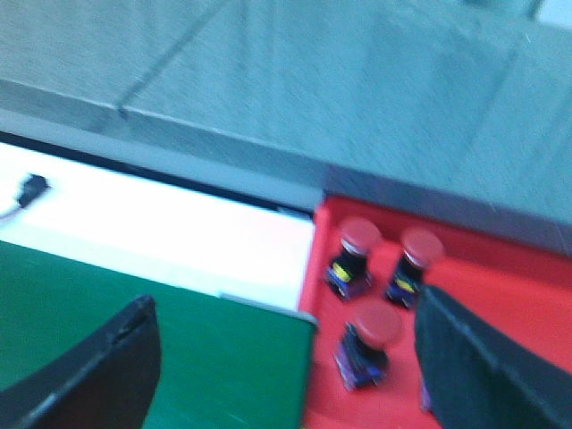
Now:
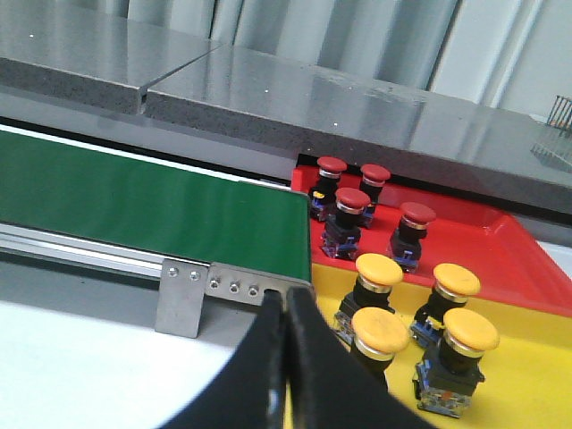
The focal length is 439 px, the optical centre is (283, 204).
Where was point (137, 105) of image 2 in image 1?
[116, 126]
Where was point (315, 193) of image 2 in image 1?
[334, 266]
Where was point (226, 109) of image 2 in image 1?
[227, 134]
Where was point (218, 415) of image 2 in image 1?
on the gripper
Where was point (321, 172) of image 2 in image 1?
[345, 244]
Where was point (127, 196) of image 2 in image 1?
[47, 361]
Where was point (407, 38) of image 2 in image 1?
out of view
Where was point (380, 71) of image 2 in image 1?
out of view
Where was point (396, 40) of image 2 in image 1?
out of view
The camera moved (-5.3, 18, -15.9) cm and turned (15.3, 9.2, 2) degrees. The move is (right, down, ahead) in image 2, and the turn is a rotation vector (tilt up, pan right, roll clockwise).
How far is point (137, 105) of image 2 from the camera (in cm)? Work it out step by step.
Same point in image 1: (116, 126)
Lens distortion: small
Without the rotation = (116, 126) rotated by (-15.3, -9.2, -2) degrees = (30, 250)
Parallax in y = 250 - 105 = 145 px
Pixels from centre = 250 - 204 = 46 px
Depth = (focal length × move down - pixels from centre × move ahead) / parallax = (439 × 18 - 46 × (-15.9)) / 145 = (7902 - (-731.4)) / 145 = 8633.4 / 145 = 59.5 cm
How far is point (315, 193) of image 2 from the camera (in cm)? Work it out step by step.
Same point in image 1: (334, 266)
Lens distortion: small
Without the rotation = (334, 266) rotated by (-15.3, -9.2, -2) degrees = (268, 392)
Parallax in y = 392 - 193 = 199 px
Pixels from centre = 392 - 204 = 188 px
Depth = (focal length × move down - pixels from centre × move ahead) / parallax = (439 × 18 - 188 × (-15.9)) / 199 = (7902 - (-2989.2)) / 199 = 10891.2 / 199 = 54.7 cm
